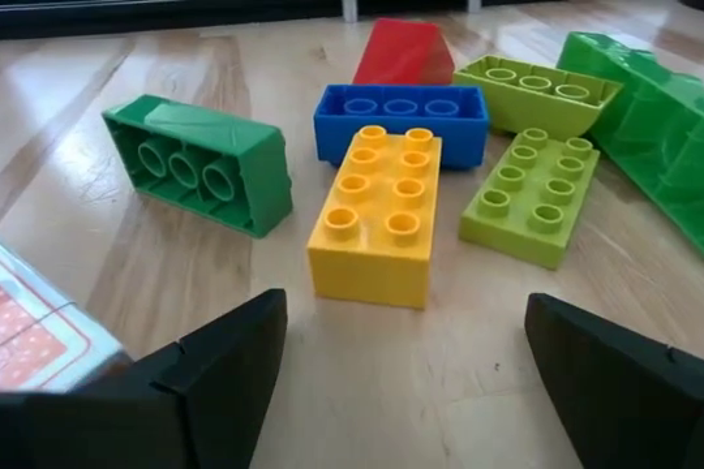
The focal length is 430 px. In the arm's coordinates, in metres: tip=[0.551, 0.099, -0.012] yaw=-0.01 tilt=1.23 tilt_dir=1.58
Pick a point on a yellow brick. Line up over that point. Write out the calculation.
Yellow brick: at (374, 214)
Spot straight below the gripper: (409, 307)
Gap right in the image ~ -0.008 m
Gap up in the image ~ 0.019 m
Image right, in the arm's axes = (cos(yaw), sin(yaw)) = (cos(-0.01), sin(-0.01)) = (1.000, -0.010)
Image up, in the arm's axes = (-sin(yaw), cos(yaw)) = (0.010, 1.000)
Move = gap right * image right + gap up * image up = -0.008 * (1.000, -0.010) + 0.019 * (0.010, 1.000) = (-0.008, 0.019) m
New position = tip + move = (0.551, 0.099) + (-0.008, 0.019) = (0.543, 0.118) m
Length of the move = sqrt((-0.008)**2 + 0.019**2) = 0.021 m
Lined up before the move (within 0.02 m)? 0.021 >= 0.02, so no
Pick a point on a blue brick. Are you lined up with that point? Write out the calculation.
Blue brick: at (399, 120)
Spot straight below the gripper: (409, 307)
Gap right in the image ~ 0.000 m
Gap up in the image ~ 0.068 m
Image right, in the arm's axes = (cos(yaw), sin(yaw)) = (cos(-0.01), sin(-0.01)) = (1.000, -0.010)
Image up, in the arm's axes = (-sin(yaw), cos(yaw)) = (0.010, 1.000)
Move = gap right * image right + gap up * image up = 0.000 * (1.000, -0.010) + 0.068 * (0.010, 1.000) = (0.001, 0.068) m
New position = tip + move = (0.551, 0.099) + (0.001, 0.068) = (0.552, 0.167) m
Length of the move = sqrt(0.001**2 + 0.068**2) = 0.068 m
Lined up (within 0.02 m)? 0.068 >= 0.02, so no
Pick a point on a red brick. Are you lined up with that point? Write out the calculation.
Red brick: at (404, 55)
Spot straight below the gripper: (409, 307)
Gap right in the image ~ 0.006 m
Gap up in the image ~ 0.125 m
Image right, in the arm's axes = (cos(yaw), sin(yaw)) = (cos(-0.01), sin(-0.01)) = (1.000, -0.010)
Image up, in the arm's axes = (-sin(yaw), cos(yaw)) = (0.010, 1.000)
Move = gap right * image right + gap up * image up = 0.006 * (1.000, -0.010) + 0.125 * (0.010, 1.000) = (0.007, 0.125) m
New position = tip + move = (0.551, 0.099) + (0.007, 0.125) = (0.558, 0.224) m
Length of the move = sqrt(0.007**2 + 0.125**2) = 0.125 m
Lined up (within 0.02 m)? 0.125 >= 0.02, so no
